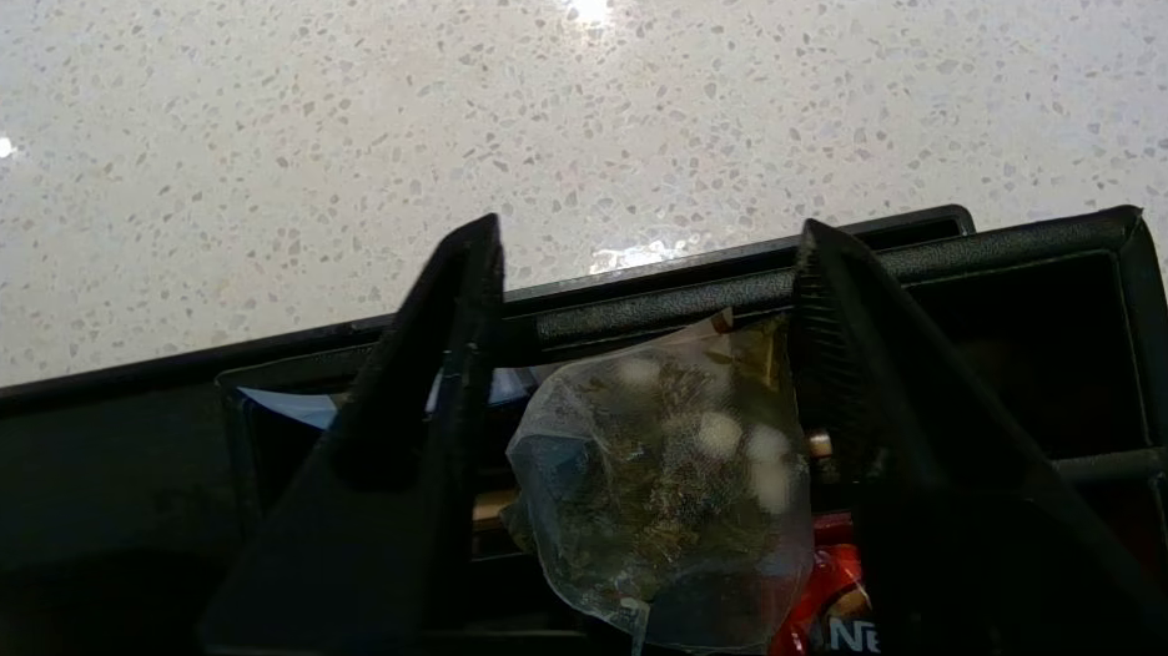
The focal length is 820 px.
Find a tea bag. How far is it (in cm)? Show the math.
Position in the image: (663, 487)
Endpoints: (639, 344), (675, 649)
Apparent size = √((675 - 639)² + (649 - 344)²) = 307 px
Actual size ≈ 4.6 cm
Distance = focal length × actual size / apparent size = 820 × 4.6 / 307 = 12.3 cm
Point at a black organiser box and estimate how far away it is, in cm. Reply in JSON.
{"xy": [1031, 243], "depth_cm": 13.1}
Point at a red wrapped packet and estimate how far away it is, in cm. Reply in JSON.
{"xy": [825, 622], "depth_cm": 16.8}
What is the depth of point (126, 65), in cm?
28.9
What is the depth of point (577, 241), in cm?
25.3
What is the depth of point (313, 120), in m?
0.275
